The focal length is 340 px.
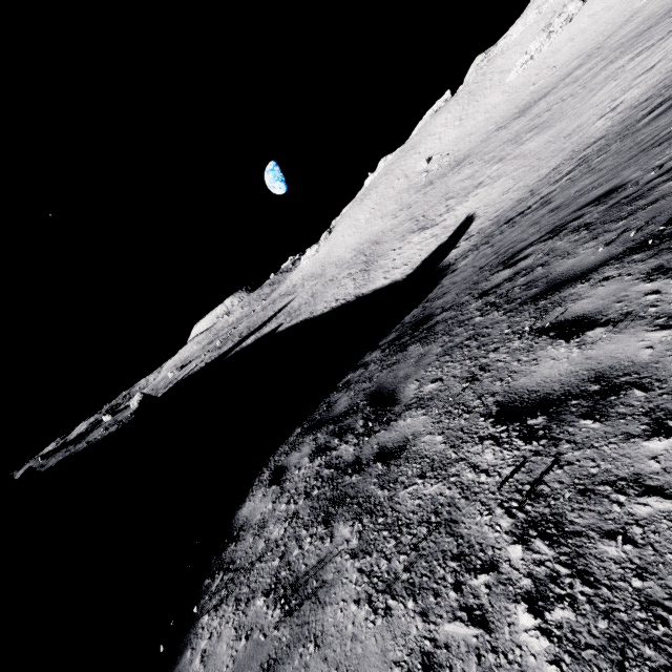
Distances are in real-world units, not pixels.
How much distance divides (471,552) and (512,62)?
81.0m

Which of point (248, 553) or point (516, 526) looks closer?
point (516, 526)

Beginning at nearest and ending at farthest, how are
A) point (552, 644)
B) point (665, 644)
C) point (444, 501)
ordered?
point (665, 644) → point (552, 644) → point (444, 501)

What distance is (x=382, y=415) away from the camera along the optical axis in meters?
4.21

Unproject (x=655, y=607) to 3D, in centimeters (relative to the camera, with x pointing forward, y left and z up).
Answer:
(119, -113, -96)

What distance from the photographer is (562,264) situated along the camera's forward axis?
4.54 m

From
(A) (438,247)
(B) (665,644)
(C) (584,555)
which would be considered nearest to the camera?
(B) (665,644)

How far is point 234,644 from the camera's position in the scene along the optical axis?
2.45m

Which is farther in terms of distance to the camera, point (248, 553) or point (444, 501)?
point (248, 553)

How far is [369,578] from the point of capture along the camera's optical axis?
2164 millimetres

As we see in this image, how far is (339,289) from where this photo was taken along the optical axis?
155ft

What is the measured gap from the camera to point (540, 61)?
52.2 meters

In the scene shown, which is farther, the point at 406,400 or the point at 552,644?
the point at 406,400

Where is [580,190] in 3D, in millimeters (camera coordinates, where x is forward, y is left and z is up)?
(9539, -6931, 4129)

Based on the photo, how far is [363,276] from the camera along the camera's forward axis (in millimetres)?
43406

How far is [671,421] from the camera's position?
1687mm

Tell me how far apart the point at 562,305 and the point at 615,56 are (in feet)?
142

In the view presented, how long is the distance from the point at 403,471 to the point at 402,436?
56cm

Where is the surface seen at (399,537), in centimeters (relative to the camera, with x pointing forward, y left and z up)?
(229, -43, -137)

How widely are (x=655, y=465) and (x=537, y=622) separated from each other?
896mm

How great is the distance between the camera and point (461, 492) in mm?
2252

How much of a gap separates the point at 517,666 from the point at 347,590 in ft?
3.76

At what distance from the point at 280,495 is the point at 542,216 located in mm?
10951
